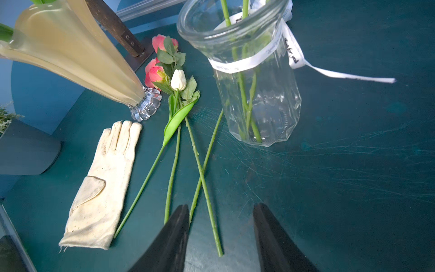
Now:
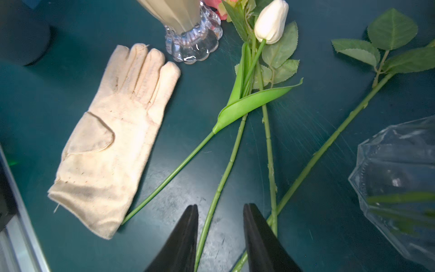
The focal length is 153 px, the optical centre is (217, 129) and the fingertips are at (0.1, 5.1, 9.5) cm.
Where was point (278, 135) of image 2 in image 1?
[198, 129]
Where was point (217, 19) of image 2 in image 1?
[157, 91]
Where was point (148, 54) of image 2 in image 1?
[122, 125]
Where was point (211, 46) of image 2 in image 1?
[156, 105]
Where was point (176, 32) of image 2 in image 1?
[133, 105]
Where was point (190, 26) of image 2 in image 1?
[140, 99]
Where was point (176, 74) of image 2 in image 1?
[139, 127]
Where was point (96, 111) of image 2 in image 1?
[92, 173]
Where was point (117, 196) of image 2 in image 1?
[109, 218]
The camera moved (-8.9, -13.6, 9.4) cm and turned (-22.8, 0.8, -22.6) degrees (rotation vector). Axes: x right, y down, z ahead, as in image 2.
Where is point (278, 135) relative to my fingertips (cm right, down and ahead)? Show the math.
Same point in image 1: (198, 129)
Lens distortion: small
Without the rotation = (198, 129) rotated by (22.8, -0.8, 22.6) degrees = (208, 57)
Disparity in y = 57 - 135 = -78 px
Pixels from centre = 57 - 129 = -72 px
Depth = (focal length × move down - pixels from centre × move ahead) / disparity = (153 × (-13.6) - (-72) × 9.4) / (-78) = (-2080.8 - (-676.8)) / (-78) = -1404 / (-78) = 18.0 cm
Right of the camera = (x - centre x) × depth / focal length = (278 - 217) × 18.0 / 153 = 7.2 cm
Down from the camera = (y - centre y) × depth / focal length = (135 - 129) × 18.0 / 153 = 0.7 cm
Offset = (right, down, depth) - fingertips = (7.2, 0.7, 18.0) - (0.1, 5.1, 9.5) = (7.1, -4.4, 8.5) cm
Between the fingers? no
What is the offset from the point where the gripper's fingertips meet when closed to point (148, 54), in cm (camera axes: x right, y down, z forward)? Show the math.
Same point in image 1: (122, 125)
Lens distortion: small, but non-square pixels can throw off triangulation
Depth ≈ 24.5 cm
Right of the camera ≈ -11.1 cm
Down from the camera ≈ -11.3 cm
Offset = (right, down, depth) - fingertips = (-11.1, -11.3, 24.5) - (0.1, 5.1, 9.5) = (-11.2, -16.4, 15.0) cm
Between the fingers? no
